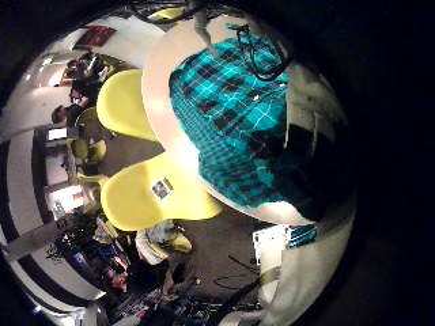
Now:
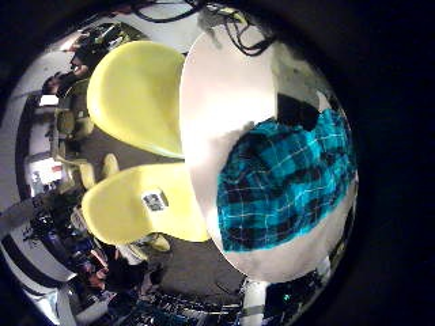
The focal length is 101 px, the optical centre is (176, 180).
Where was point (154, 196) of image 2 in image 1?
[159, 183]
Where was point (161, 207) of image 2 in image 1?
[167, 191]
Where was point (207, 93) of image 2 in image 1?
[153, 89]
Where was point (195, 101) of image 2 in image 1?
[149, 95]
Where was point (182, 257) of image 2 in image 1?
[206, 254]
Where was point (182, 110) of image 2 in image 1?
[145, 102]
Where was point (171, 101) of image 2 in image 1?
hidden
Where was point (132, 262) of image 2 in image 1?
[153, 262]
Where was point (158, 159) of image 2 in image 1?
hidden
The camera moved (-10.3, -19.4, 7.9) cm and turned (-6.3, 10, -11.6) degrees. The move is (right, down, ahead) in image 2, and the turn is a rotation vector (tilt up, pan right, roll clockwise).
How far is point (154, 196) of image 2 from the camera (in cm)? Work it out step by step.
Same point in image 1: (159, 183)
Lens distortion: small
Corrected for the turn = (159, 183) rotated by (6.3, -10, 11.6) degrees = (141, 166)
Parallax in y = 166 - 196 = -30 px
Pixels from centre = 166 - 180 = -14 px
Depth = (focal length · move down - pixels from centre · move ahead) / parallax = (101 · (-19.4) - (-14) · 7.9) / (-30) = (-1959.4 - (-110.6)) / (-30) = -1848.8 / (-30) = 61.6 cm
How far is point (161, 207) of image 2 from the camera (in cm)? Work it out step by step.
Same point in image 1: (167, 191)
Lens distortion: small
Corrected for the turn = (167, 191) rotated by (6.3, -10, 11.6) degrees = (148, 176)
Parallax in y = 176 - 207 = -31 px
Pixels from centre = 176 - 180 = -4 px
Depth = (focal length · move down - pixels from centre · move ahead) / parallax = (101 · (-19.4) - (-4) · 7.9) / (-31) = (-1959.4 - (-31.6)) / (-31) = -1927.8 / (-31) = 62.2 cm
